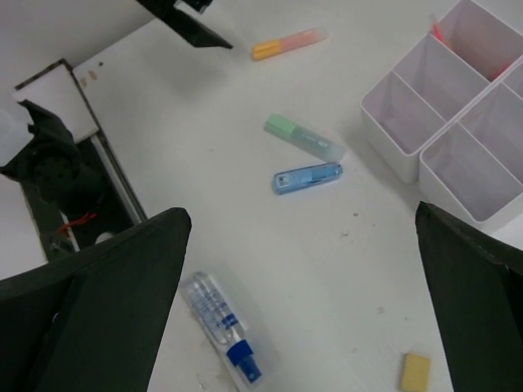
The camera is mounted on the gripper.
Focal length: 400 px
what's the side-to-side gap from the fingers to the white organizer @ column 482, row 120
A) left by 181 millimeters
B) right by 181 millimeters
B) right by 181 millimeters
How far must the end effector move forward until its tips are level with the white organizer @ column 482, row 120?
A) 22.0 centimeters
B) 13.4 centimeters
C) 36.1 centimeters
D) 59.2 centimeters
A) 22.0 centimeters
